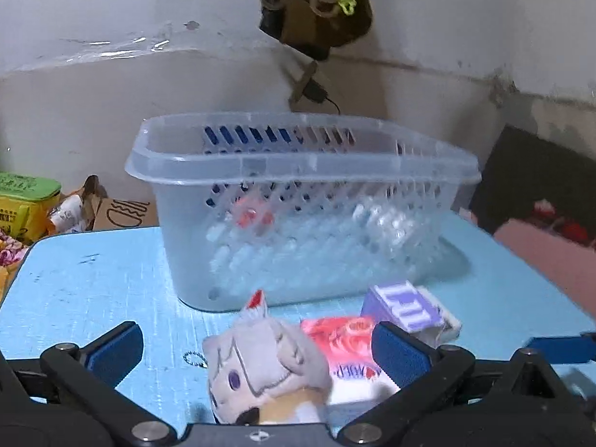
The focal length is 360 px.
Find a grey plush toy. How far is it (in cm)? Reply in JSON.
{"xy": [266, 366], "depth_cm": 15.4}
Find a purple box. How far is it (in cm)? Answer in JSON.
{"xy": [410, 314], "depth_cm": 21.9}
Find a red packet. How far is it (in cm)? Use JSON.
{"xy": [254, 216], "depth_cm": 23.5}
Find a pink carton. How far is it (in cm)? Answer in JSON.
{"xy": [353, 354], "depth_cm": 20.4}
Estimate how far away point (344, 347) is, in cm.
20.8
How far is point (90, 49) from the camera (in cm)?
81.7
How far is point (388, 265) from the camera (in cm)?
29.2
